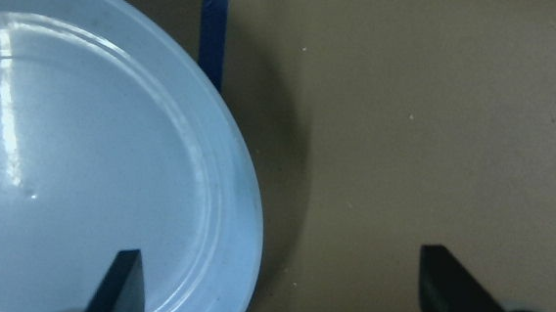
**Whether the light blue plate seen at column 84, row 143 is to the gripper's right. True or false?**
False

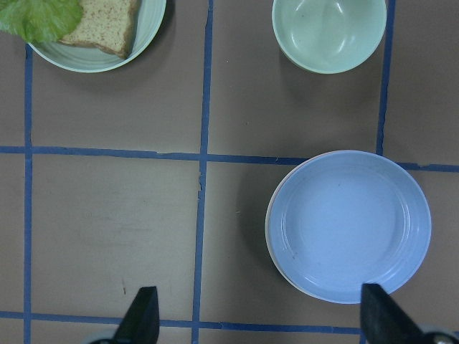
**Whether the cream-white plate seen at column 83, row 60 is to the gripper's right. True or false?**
False

